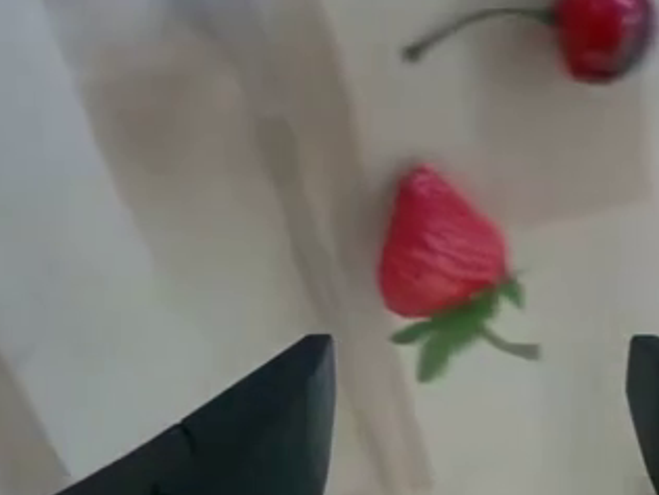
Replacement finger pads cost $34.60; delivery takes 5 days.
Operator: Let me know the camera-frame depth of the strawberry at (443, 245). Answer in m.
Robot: 0.174 m.
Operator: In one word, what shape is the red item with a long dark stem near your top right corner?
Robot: Round
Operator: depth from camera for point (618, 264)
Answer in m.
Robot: 0.180 m from the camera.
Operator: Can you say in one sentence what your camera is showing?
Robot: A red strawberry with green leaves lies on a pale surface between dark gripper fingers, with a dark-stemmed cherry partly in view at the top right.
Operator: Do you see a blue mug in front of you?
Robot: No, there's no blue mug.
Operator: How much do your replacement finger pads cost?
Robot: $34.60
